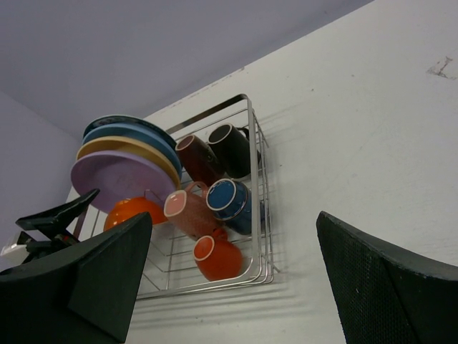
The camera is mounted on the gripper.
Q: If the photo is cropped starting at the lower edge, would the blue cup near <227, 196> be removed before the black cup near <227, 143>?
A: yes
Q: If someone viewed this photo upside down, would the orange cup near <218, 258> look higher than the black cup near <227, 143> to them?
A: yes
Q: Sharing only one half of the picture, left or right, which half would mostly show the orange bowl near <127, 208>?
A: left
